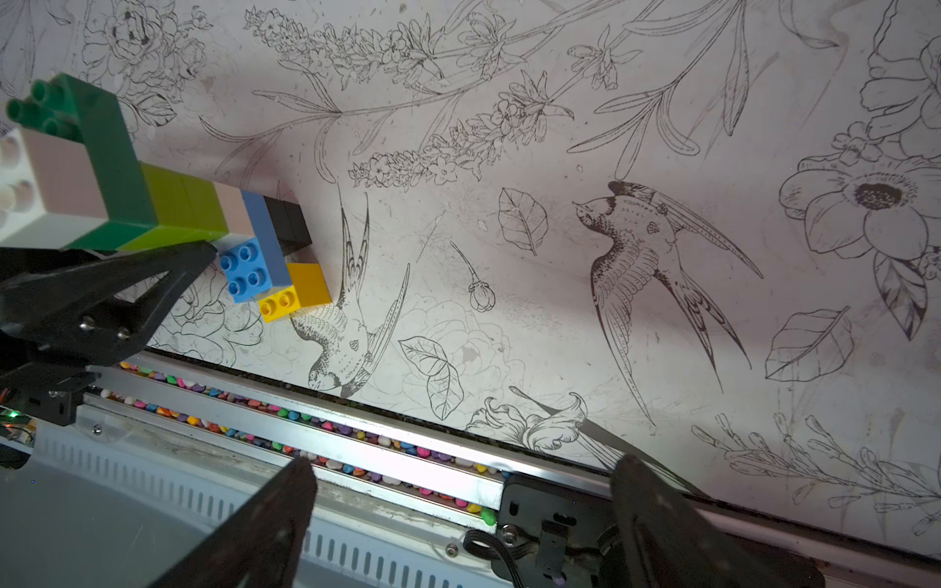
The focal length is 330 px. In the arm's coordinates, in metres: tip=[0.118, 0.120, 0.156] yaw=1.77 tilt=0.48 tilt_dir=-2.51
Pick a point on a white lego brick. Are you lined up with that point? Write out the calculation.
White lego brick: pixel (73, 213)
Going straight down, the gripper lands at: (508, 354)
Gap right in the image ≈ -0.161 m
Gap up in the image ≈ 0.076 m
Image right, in the arm's axes = (cos(yaw), sin(yaw)) = (cos(1.77), sin(1.77)) = (-0.198, 0.980)
Image up, in the arm's axes = (-sin(yaw), cos(yaw)) = (-0.980, -0.198)
Move = gap right × image right + gap up × image up = -0.161 × (-0.198, 0.980) + 0.076 × (-0.980, -0.198) = (-0.043, -0.173) m
New position = tip + move = (0.118, 0.120) + (-0.043, -0.173) = (0.075, -0.053) m
Distance to move = √((-0.043)² + (-0.173)²) = 0.178 m
Lined up (within 0.02 m)? 0.178 ≥ 0.02, so no
